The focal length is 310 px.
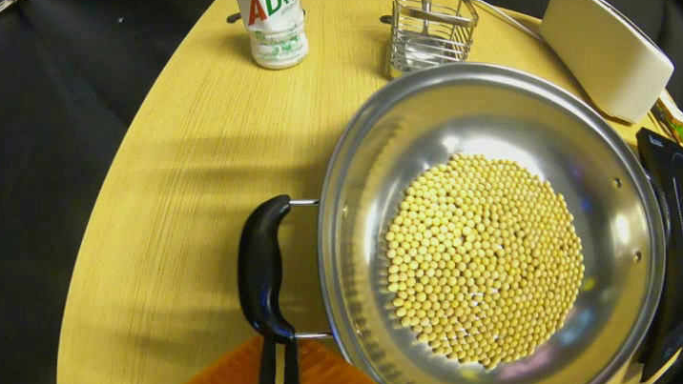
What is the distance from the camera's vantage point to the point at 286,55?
286 mm

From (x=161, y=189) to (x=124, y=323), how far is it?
5.10 inches

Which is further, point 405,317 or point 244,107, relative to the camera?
point 244,107

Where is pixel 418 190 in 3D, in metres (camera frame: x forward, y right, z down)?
(0.222, 0.057, -0.002)

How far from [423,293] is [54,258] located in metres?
0.669

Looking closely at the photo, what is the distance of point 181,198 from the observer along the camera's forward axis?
219mm

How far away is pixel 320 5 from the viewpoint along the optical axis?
0.397m

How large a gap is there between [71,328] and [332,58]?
40.2cm

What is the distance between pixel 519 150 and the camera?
24.1 centimetres

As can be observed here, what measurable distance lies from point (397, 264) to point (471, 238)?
0.062 meters

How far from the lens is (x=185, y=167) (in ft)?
0.768

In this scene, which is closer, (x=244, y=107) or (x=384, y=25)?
(x=244, y=107)

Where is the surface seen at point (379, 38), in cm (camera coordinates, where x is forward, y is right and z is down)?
(34.9, 5.9, -22.3)

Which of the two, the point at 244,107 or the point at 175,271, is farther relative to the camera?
the point at 244,107

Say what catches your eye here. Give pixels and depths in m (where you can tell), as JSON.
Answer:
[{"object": "black glass induction cooktop", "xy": [682, 249]}, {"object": "small wire-mesh holder", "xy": [431, 28]}, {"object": "white box-shaped toaster", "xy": [605, 50]}, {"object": "shallow round stainless-steel pot", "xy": [489, 239], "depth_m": 0.209}]

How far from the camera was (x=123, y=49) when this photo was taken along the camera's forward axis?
478mm

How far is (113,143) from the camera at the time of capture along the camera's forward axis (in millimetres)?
540

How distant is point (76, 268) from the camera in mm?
174
